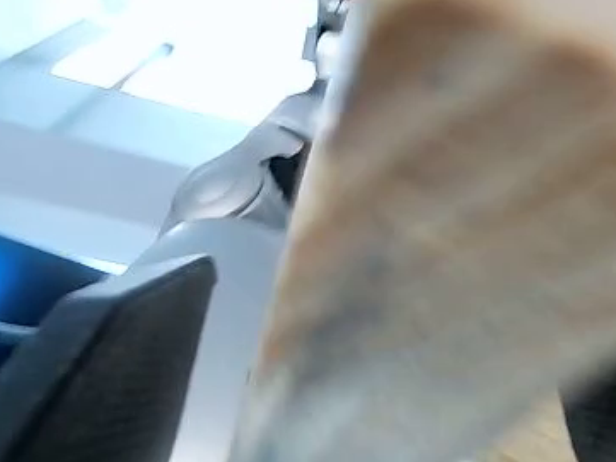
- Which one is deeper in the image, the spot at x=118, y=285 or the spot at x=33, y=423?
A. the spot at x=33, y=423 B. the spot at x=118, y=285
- B. the spot at x=118, y=285
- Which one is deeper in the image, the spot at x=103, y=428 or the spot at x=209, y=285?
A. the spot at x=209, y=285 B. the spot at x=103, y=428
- A. the spot at x=209, y=285
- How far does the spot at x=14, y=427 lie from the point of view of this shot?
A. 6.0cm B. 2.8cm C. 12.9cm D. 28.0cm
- A. 6.0cm
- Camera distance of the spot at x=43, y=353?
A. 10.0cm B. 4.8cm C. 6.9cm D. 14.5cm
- C. 6.9cm
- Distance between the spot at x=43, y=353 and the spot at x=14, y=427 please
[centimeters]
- 1.1cm
